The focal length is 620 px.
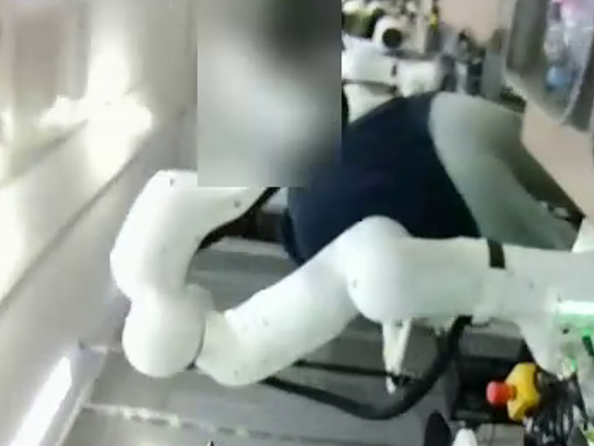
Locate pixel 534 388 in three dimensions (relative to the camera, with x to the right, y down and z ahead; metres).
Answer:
(0.412, 0.284, 1.014)

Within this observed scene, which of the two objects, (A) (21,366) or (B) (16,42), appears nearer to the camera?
(B) (16,42)

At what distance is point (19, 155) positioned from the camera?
2.917m

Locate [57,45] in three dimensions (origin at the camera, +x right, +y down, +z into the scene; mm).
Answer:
(-1279, -961, 3116)

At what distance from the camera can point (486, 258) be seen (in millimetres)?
846

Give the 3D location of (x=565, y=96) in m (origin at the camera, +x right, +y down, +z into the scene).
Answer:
(0.336, -0.167, 0.742)

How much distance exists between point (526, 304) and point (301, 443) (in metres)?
3.168

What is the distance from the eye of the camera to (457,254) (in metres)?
0.847

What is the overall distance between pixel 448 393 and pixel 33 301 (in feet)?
7.155

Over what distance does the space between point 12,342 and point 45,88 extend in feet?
4.287

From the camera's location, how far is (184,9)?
5.174 metres

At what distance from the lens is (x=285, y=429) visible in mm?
3789

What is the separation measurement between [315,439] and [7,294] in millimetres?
2048

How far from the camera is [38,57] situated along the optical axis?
2.944 metres

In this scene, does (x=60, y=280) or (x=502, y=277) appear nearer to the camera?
(x=502, y=277)

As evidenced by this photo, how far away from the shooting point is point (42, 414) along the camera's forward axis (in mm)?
3282

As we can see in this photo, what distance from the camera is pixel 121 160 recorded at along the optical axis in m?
4.231

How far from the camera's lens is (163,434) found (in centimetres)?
363.1

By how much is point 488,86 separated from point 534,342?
1021mm

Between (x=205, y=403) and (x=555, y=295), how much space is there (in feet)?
10.869

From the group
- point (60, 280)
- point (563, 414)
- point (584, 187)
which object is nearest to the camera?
point (584, 187)

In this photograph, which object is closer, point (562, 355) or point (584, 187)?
point (584, 187)

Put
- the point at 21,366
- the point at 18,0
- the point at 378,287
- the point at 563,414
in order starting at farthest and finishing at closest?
the point at 21,366 → the point at 18,0 → the point at 563,414 → the point at 378,287
